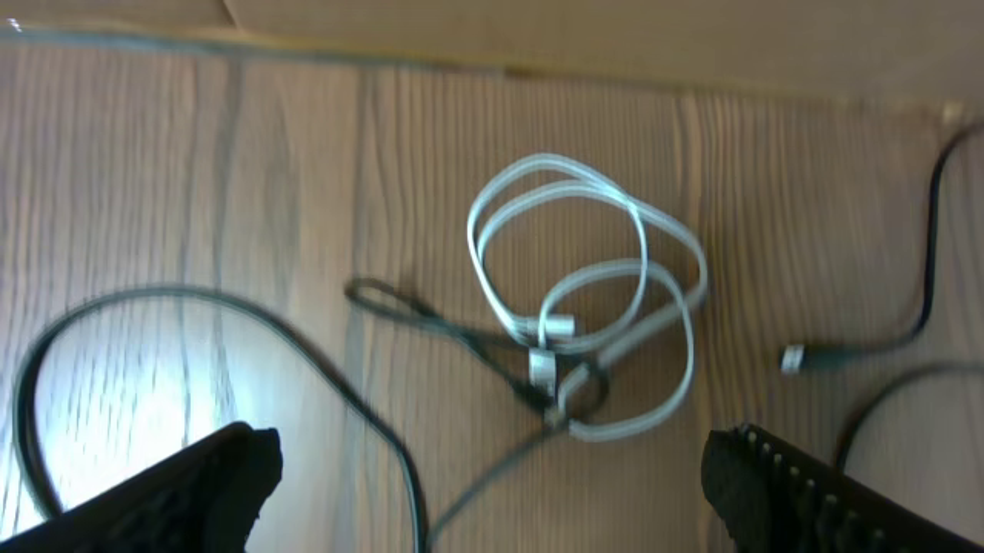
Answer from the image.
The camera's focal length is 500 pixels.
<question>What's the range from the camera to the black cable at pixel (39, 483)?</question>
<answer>The distance between the lens and the black cable at pixel (39, 483) is 22.6 centimetres.</answer>
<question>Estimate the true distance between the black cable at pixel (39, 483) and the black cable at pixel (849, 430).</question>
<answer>As the crow flies, the black cable at pixel (39, 483) to the black cable at pixel (849, 430) is 43.2 centimetres.</answer>
